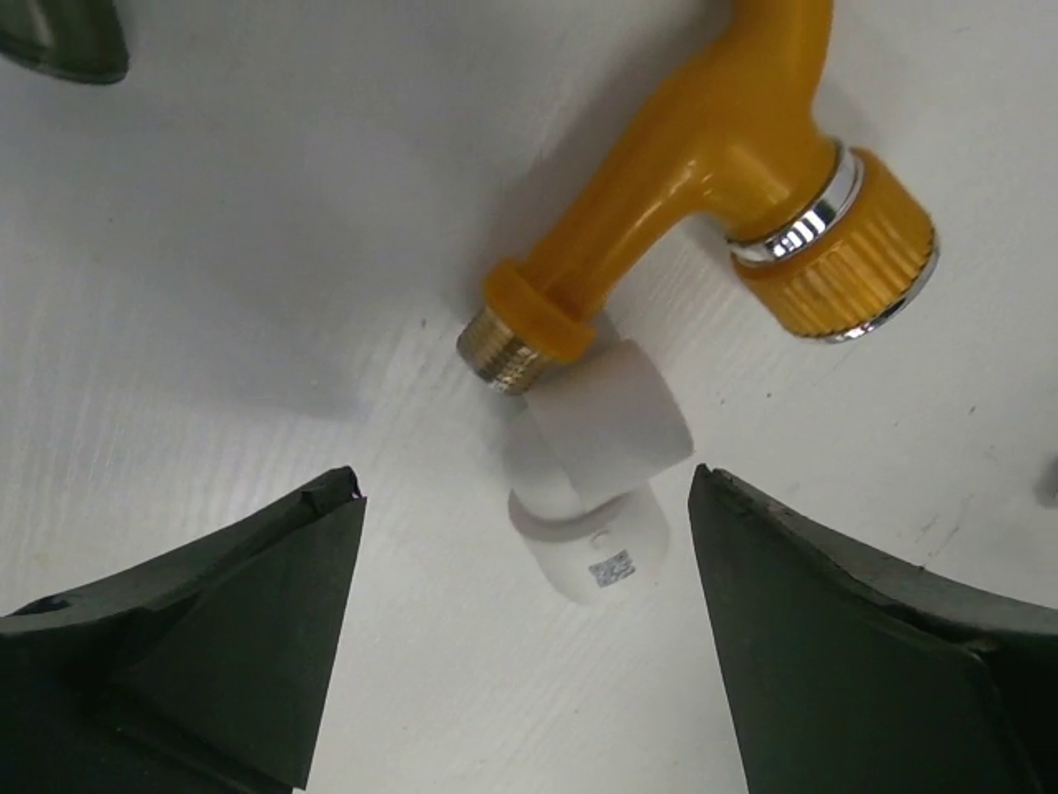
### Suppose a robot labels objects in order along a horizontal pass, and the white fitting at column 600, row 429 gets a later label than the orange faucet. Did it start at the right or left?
Right

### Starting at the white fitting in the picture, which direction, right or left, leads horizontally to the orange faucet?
Right

